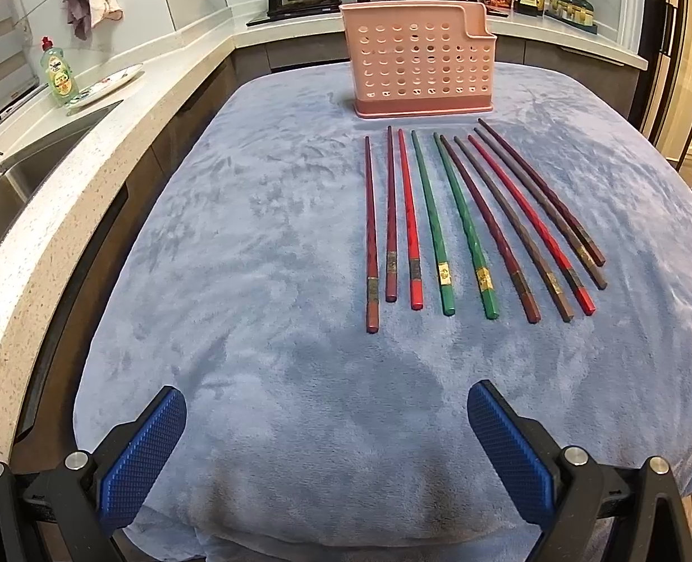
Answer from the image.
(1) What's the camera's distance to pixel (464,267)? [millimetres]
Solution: Approximately 239 mm
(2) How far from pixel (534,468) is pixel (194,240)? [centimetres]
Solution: Approximately 29.8 cm
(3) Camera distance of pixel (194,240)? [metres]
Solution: Approximately 0.288 m
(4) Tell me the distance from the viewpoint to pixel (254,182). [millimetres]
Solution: Approximately 331 mm
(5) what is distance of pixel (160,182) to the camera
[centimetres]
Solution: Approximately 43.2 cm
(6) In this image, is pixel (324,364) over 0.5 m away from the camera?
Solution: No
